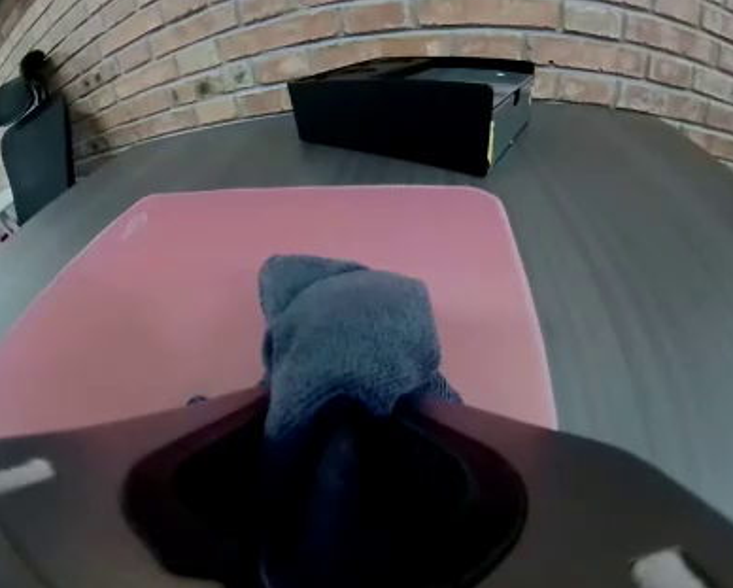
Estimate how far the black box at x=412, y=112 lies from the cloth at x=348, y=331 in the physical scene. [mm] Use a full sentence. The black box at x=412, y=112 lies at a distance from the cloth at x=348, y=331 of about 224 mm.
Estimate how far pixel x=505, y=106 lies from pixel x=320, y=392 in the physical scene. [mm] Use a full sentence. Pixel x=505, y=106 lies at a distance from pixel x=320, y=392 of about 272 mm.
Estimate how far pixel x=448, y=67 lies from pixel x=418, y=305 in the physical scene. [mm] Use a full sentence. Pixel x=448, y=67 lies at a distance from pixel x=418, y=305 of about 401 mm.
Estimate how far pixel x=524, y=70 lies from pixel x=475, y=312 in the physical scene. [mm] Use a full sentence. Pixel x=524, y=70 lies at a distance from pixel x=475, y=312 of about 347 mm.
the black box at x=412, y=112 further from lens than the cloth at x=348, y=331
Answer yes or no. yes
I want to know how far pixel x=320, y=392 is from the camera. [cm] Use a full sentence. The estimated depth of pixel x=320, y=392 from the camera is 8.2 cm.
